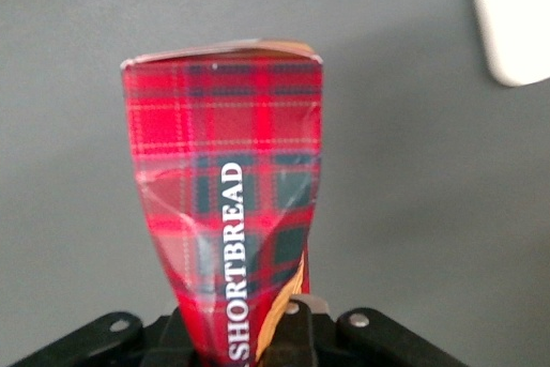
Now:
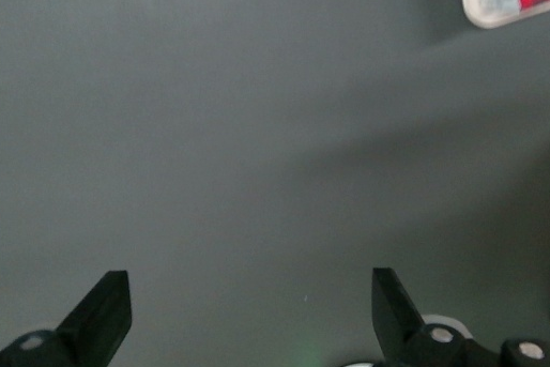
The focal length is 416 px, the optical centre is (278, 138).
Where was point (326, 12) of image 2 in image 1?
[337, 77]
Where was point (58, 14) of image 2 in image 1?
[11, 104]
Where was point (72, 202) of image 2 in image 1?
[49, 315]
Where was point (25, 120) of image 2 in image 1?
out of view
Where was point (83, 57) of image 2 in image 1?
[48, 150]
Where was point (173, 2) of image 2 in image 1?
hidden
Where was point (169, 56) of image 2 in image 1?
hidden
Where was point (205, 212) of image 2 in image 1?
hidden
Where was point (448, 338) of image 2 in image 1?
on the gripper
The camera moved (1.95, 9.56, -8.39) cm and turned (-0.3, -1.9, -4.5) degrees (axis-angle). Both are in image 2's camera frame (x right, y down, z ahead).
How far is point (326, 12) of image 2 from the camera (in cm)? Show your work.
Match in image 1: (337, 77)
Lens distortion: small
Corrected for the turn = (337, 77) rotated by (0.3, 1.9, 4.5) degrees = (356, 80)
Shift in y = 80 − 12 = 68 px
Pixels from centre = 80 − 138 = -58 px
Depth = (focal length × move down − pixels from centre × move ahead) / shift = (416 × 9.56 − (-58) × (-8.39)) / 68 = (3976.96 − 486.62) / 68 = 3490.34 / 68 = 51.3 cm
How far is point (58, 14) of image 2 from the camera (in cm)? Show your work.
Match in image 1: (11, 104)
Lens distortion: small
Corrected for the turn = (11, 104) rotated by (0.3, 1.9, 4.5) degrees = (33, 83)
Shift in y = 83 − 14 = 69 px
Pixels from centre = 83 − 138 = -55 px
Depth = (focal length × move down − pixels from centre × move ahead) / shift = (416 × 9.56 − (-55) × (-8.39)) / 69 = (3976.96 − 461.45) / 69 = 3515.51 / 69 = 50.9 cm
